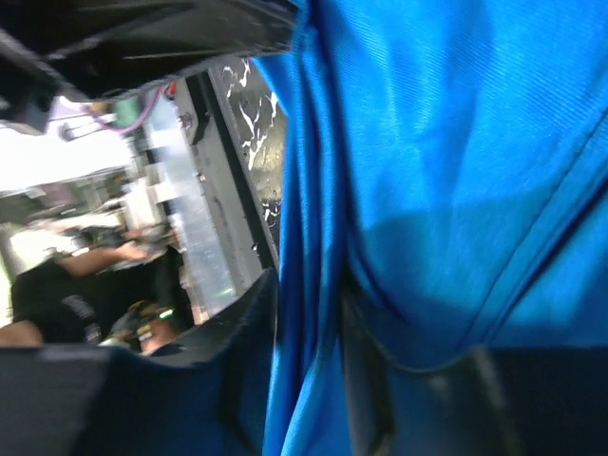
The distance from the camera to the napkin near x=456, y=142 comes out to 0.09 m.
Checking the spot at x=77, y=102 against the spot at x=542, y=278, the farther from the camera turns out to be the spot at x=77, y=102.
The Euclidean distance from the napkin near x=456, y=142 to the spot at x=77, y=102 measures 0.12 m.
